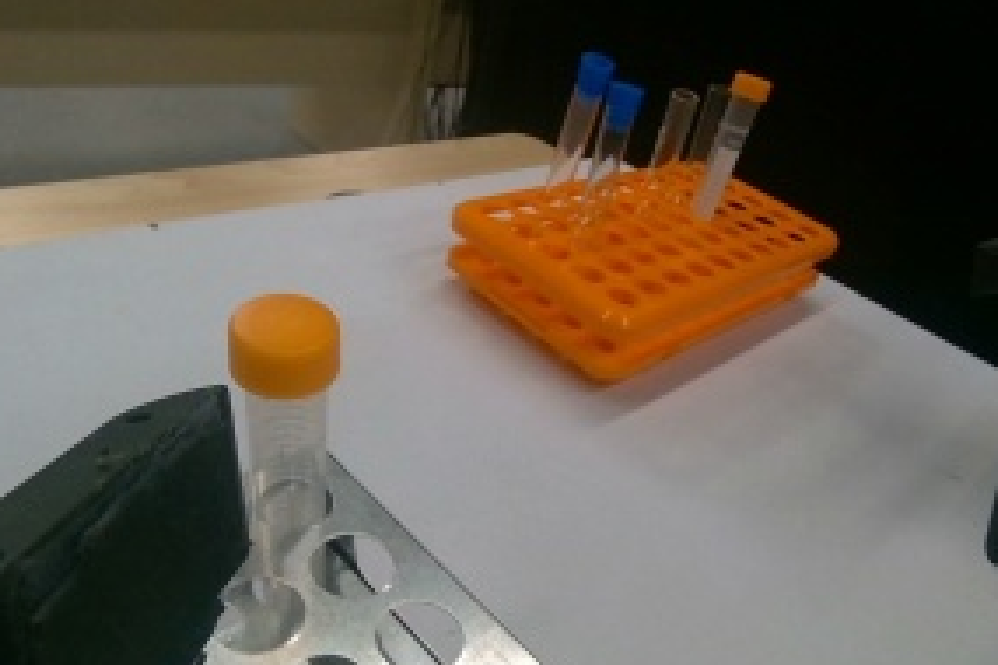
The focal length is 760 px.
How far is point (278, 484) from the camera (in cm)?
16.5
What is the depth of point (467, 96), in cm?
153.2
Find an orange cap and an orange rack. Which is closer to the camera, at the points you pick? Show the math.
Orange cap: pixel (285, 327), depth ~ 14.5 cm
Orange rack: pixel (621, 278), depth ~ 37.6 cm
Depths: 14.5 < 37.6
Answer: orange cap
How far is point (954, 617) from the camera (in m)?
0.310
